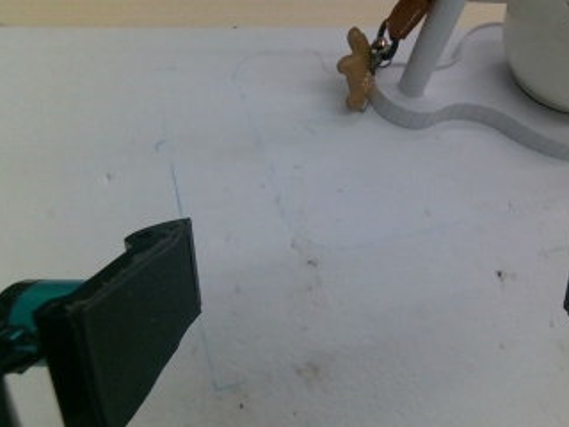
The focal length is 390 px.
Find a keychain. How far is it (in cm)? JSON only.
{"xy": [370, 57], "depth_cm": 28.1}
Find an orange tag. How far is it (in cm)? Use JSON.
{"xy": [402, 29], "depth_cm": 24.9}
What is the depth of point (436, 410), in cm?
18.4
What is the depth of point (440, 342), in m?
0.203
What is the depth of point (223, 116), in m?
0.254
